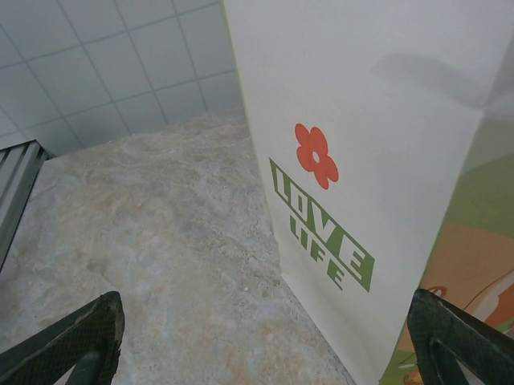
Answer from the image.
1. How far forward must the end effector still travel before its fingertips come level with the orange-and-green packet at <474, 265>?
about 7 mm
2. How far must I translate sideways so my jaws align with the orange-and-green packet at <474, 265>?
right 64 mm
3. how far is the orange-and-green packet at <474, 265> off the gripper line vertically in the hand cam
up 10 mm
